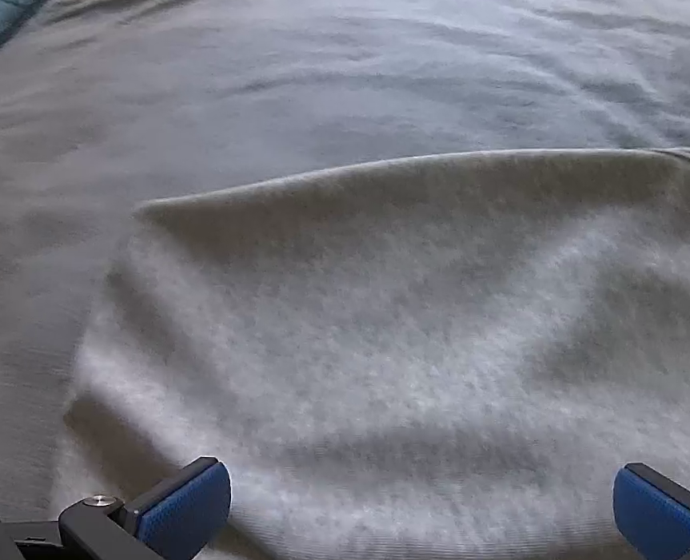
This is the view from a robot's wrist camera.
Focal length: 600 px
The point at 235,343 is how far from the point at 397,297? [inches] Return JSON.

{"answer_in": 2.7}

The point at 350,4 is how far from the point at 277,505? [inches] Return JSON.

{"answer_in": 20.1}

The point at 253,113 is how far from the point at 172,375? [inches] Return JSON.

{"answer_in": 9.3}

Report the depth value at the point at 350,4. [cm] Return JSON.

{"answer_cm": 55.5}

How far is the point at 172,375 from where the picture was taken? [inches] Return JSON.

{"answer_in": 9.2}

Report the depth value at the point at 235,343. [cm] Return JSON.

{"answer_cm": 24.0}

